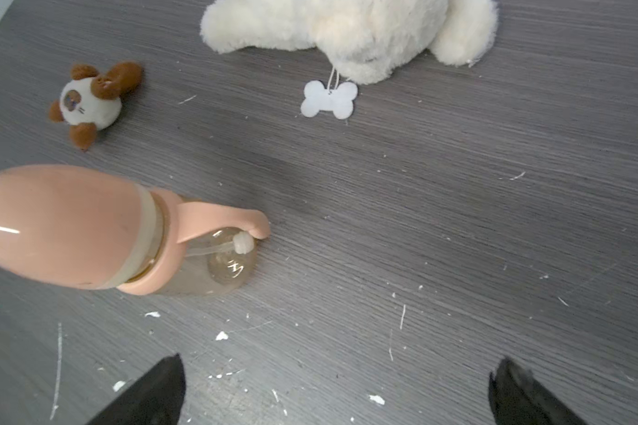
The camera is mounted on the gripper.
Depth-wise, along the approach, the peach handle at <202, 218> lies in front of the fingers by 98 mm.
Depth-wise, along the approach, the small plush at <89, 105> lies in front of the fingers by 278 mm.
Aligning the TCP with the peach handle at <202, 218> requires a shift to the left.
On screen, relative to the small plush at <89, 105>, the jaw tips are lower.
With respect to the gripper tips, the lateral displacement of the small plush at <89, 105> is 284 mm to the left.
